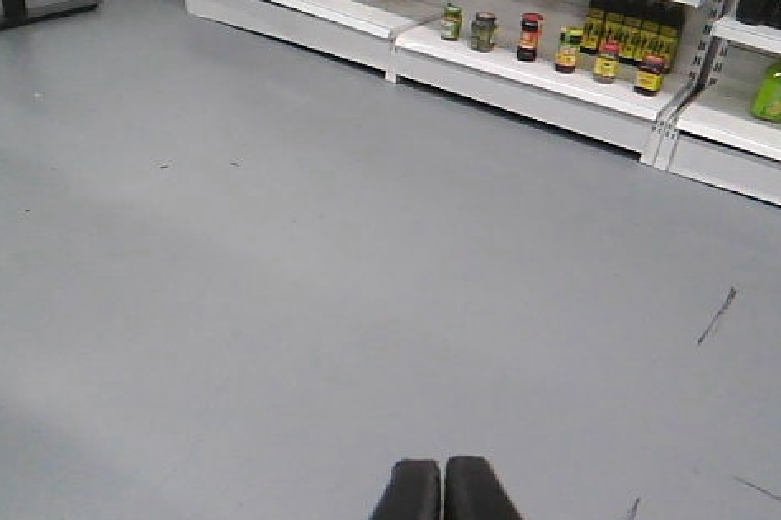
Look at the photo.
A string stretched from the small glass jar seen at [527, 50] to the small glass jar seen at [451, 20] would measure 29 centimetres.
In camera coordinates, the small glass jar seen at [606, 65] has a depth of 256 centimetres.
